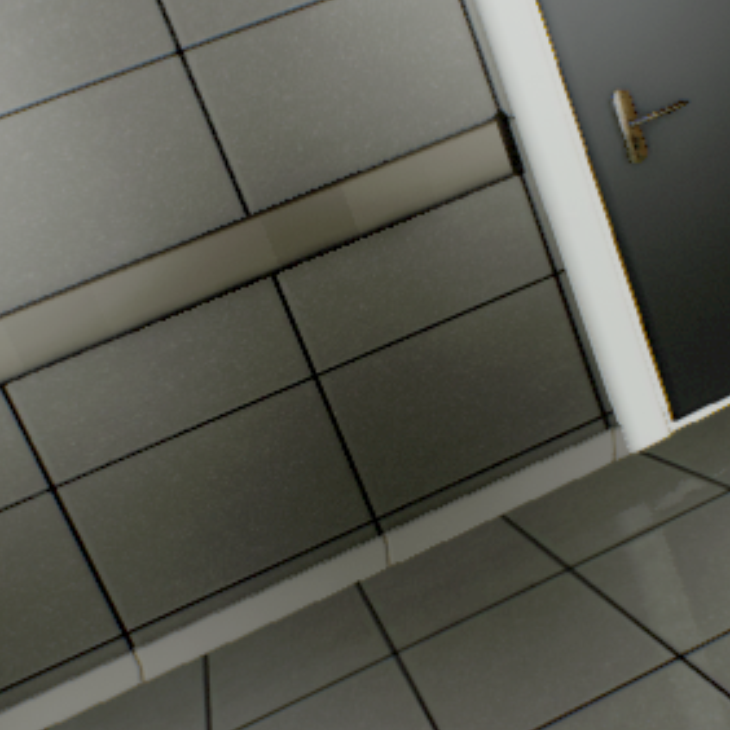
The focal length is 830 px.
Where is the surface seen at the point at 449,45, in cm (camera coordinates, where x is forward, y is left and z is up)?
(244, -24, 93)

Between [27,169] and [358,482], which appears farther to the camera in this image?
[358,482]

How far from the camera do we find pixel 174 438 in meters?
2.40

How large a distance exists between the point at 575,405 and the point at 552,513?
377mm

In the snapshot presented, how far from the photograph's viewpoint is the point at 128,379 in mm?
2356

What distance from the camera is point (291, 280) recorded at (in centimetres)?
242

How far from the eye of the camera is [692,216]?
2.65 metres

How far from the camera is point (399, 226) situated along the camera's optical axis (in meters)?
2.47

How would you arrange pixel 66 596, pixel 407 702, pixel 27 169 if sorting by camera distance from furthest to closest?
pixel 66 596 → pixel 27 169 → pixel 407 702

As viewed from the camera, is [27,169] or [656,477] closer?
[27,169]

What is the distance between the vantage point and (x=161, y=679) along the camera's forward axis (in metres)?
2.42

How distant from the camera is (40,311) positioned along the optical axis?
224 centimetres

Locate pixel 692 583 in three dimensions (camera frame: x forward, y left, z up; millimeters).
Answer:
(1888, -745, -499)

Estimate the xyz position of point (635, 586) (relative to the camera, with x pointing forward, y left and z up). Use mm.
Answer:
(1963, -640, -526)

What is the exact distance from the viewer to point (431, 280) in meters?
2.51

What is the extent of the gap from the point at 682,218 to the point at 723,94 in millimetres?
403

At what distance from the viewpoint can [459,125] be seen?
2.47 meters

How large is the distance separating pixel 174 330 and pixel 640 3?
1705 millimetres

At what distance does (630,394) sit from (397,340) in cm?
79

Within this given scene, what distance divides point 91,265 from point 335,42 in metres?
0.93

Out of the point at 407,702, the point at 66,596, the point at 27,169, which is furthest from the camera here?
the point at 66,596

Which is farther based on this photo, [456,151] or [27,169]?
[456,151]

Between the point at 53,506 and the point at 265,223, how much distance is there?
1007 mm
